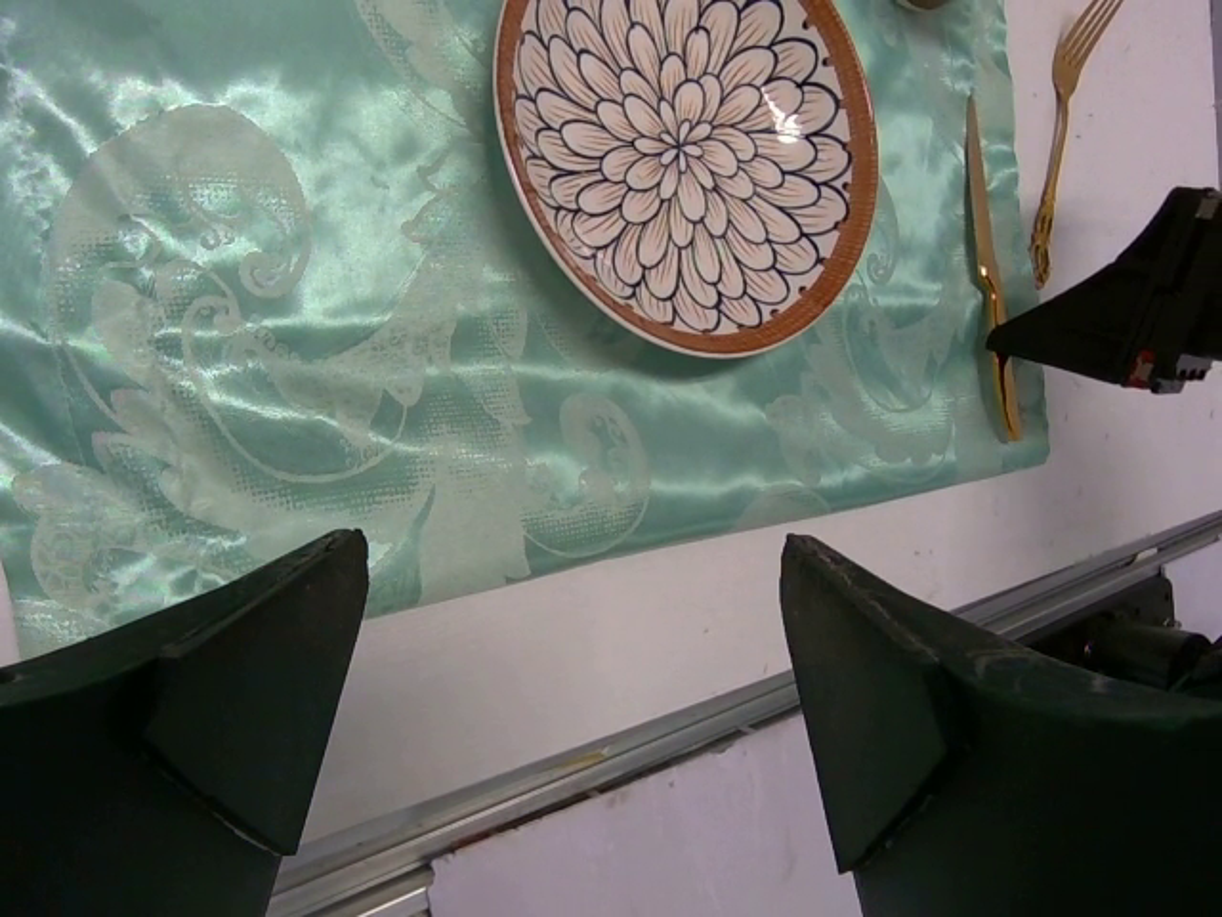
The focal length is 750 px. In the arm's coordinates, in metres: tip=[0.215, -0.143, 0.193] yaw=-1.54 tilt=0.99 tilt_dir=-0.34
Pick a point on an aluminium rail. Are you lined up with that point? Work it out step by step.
Aluminium rail: pixel (631, 755)
Spot straight below the gripper: (374, 510)
Error right in the picture ≈ 0.126 m
Error up in the picture ≈ -0.124 m
Picture right, in the arm's axes = (cos(yaw), sin(yaw)) = (cos(-1.54), sin(-1.54)) = (0.031, -1.000)
Picture up, in the arm's axes = (-sin(yaw), cos(yaw)) = (1.000, 0.031)
Move = error right · picture right + error up · picture up = 0.126 · (0.031, -1.000) + (-0.124) · (1.000, 0.031) = (-0.120, -0.130) m
Goal = tip + move = (0.215, -0.143) + (-0.120, -0.130) = (0.095, -0.273) m
Length of the move = √((-0.120)² + (-0.130)²) = 0.177 m
Lined up (within 0.02 m)? 0.177 ≥ 0.02, so no
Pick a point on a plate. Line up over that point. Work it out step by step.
Plate: pixel (669, 163)
Spot straight below the gripper: (374, 510)
Error right in the picture ≈ 0.132 m
Error up in the picture ≈ 0.163 m
Picture right, in the arm's axes = (cos(yaw), sin(yaw)) = (cos(-1.54), sin(-1.54)) = (0.031, -1.000)
Picture up, in the arm's axes = (-sin(yaw), cos(yaw)) = (1.000, 0.031)
Move = error right · picture right + error up · picture up = 0.132 · (0.031, -1.000) + 0.163 · (1.000, 0.031) = (0.167, -0.127) m
Goal = tip + move = (0.215, -0.143) + (0.167, -0.127) = (0.382, -0.270) m
Length of the move = √(0.167² + (-0.127)²) = 0.210 m
Already lined up (within 0.02 m)? 0.210 ≥ 0.02, so no
